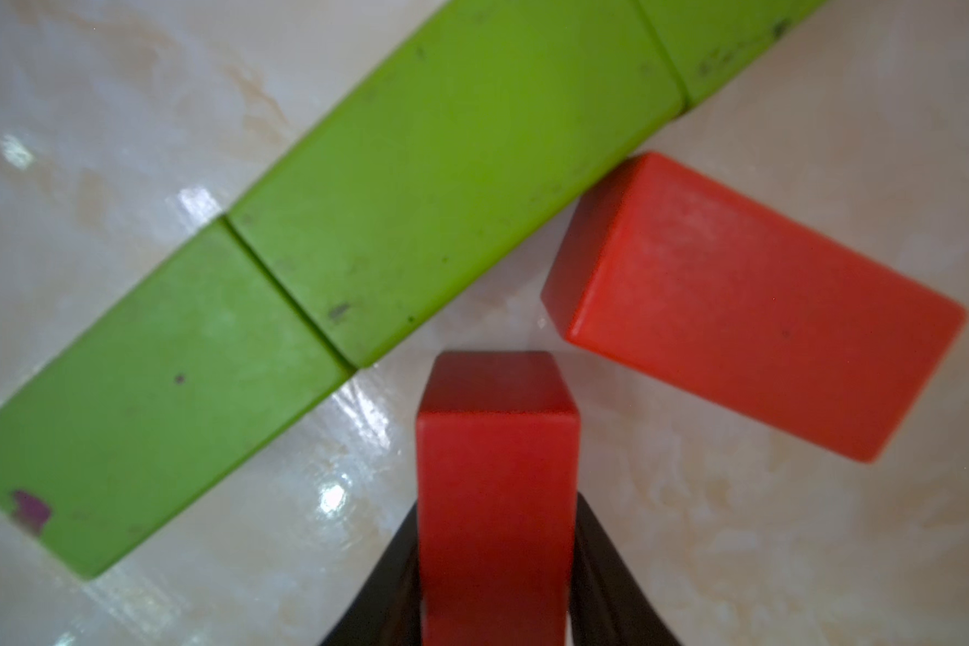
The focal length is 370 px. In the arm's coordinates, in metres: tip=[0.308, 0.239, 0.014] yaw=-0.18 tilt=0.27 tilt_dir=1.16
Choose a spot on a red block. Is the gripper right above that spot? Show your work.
Red block: pixel (691, 286)
Where the gripper would land: (494, 496)
Gap right in the picture ≈ 0.029 m
Gap up in the picture ≈ 0.060 m
Picture right, in the arm's axes = (cos(yaw), sin(yaw)) = (cos(-0.18), sin(-0.18)) = (0.984, -0.179)
Picture up, in the arm's axes = (-sin(yaw), cos(yaw)) = (0.179, 0.984)
Move = gap right × picture right + gap up × picture up = 0.029 × (0.984, -0.179) + 0.060 × (0.179, 0.984) = (0.039, 0.054) m
New position = tip + move = (0.308, 0.239) + (0.039, 0.054) = (0.347, 0.293) m
Distance to move = √(0.039² + 0.054²) = 0.067 m
Lined up (within 0.02 m)? 0.067 ≥ 0.02, so no
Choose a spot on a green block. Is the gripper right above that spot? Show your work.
Green block: pixel (202, 364)
Where the gripper would land: (494, 496)
Gap right in the picture ≈ -0.047 m
Gap up in the picture ≈ 0.049 m
Picture right, in the arm's axes = (cos(yaw), sin(yaw)) = (cos(-0.18), sin(-0.18)) = (0.984, -0.179)
Picture up, in the arm's axes = (-sin(yaw), cos(yaw)) = (0.179, 0.984)
Move = gap right × picture right + gap up × picture up = -0.047 × (0.984, -0.179) + 0.049 × (0.179, 0.984) = (-0.037, 0.057) m
New position = tip + move = (0.308, 0.239) + (-0.037, 0.057) = (0.271, 0.296) m
Distance to move = √((-0.037)² + 0.057²) = 0.068 m
Lined up (within 0.02 m)? 0.068 ≥ 0.02, so no
